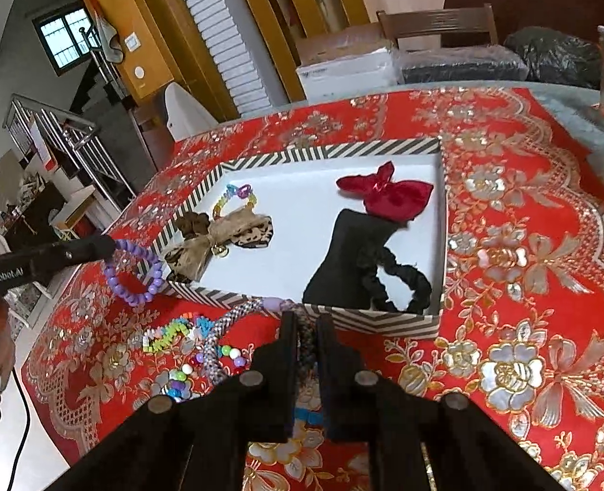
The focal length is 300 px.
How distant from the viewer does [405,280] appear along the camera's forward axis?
223mm

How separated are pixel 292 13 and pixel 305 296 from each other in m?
1.300

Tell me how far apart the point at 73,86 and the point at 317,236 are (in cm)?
490.2

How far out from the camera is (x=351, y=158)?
0.354 meters

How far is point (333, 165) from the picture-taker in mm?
371

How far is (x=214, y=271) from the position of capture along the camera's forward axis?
31.7cm

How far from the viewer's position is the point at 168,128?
1215 mm

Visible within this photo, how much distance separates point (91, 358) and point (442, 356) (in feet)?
1.280

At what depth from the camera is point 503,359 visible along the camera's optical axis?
0.154 metres

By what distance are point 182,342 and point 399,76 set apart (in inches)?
27.27

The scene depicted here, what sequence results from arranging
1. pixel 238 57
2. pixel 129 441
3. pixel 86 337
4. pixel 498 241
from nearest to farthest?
pixel 129 441 < pixel 498 241 < pixel 86 337 < pixel 238 57

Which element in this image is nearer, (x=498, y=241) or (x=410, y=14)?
(x=498, y=241)

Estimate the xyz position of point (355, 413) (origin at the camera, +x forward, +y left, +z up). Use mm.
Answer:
(71, -15, -46)

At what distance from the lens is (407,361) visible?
18.3 centimetres

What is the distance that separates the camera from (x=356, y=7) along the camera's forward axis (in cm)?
77.1

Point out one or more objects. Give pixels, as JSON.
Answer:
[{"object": "grey braided bracelet", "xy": [238, 315]}]

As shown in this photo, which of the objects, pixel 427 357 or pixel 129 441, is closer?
pixel 129 441

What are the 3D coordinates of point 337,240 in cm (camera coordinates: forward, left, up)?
(24.0, -2.9, 0.4)
